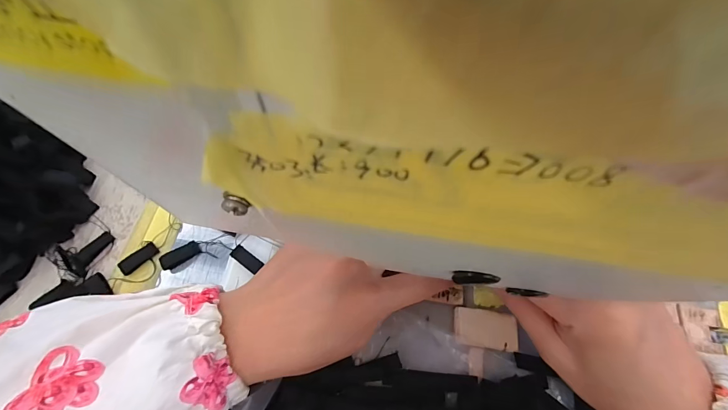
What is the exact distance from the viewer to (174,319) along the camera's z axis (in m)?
0.159

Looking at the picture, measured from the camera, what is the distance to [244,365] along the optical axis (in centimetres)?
16.4

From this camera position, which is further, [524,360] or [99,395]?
[524,360]

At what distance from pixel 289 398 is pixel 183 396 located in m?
0.060

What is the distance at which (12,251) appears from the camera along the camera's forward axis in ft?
0.739

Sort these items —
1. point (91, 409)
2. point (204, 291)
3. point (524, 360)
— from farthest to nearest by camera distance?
point (524, 360) → point (204, 291) → point (91, 409)

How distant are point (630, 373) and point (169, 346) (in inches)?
7.93

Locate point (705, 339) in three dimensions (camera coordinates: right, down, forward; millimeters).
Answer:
(216, 85, 210)

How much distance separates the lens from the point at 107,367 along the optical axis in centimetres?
14.6

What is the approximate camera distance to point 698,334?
0.692ft

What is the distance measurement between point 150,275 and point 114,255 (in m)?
0.032

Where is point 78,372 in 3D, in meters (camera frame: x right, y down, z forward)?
(-0.119, 0.070, 0.139)

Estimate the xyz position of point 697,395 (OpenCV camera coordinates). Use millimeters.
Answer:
(144, 83, 144)

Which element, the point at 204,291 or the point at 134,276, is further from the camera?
the point at 134,276

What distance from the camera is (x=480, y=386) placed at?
0.634ft

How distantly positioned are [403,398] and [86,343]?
6.35 inches

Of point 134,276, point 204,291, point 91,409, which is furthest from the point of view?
point 134,276

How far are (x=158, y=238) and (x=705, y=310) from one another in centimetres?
37.4

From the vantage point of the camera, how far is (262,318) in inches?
6.70

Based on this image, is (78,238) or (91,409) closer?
(91,409)

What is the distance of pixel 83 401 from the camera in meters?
0.138

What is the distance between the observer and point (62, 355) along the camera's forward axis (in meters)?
0.143
